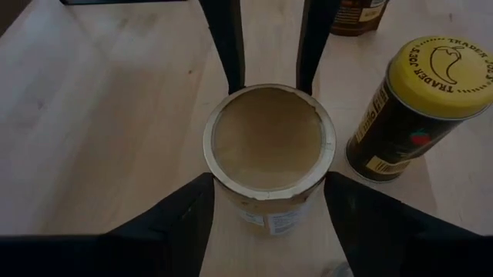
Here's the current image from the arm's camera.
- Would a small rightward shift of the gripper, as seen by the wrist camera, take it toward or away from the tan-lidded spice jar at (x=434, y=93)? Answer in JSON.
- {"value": "toward"}
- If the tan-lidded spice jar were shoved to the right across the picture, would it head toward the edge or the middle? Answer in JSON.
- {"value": "the edge"}
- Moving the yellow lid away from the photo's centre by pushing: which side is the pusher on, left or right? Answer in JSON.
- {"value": "left"}
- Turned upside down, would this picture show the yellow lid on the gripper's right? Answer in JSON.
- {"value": "no"}
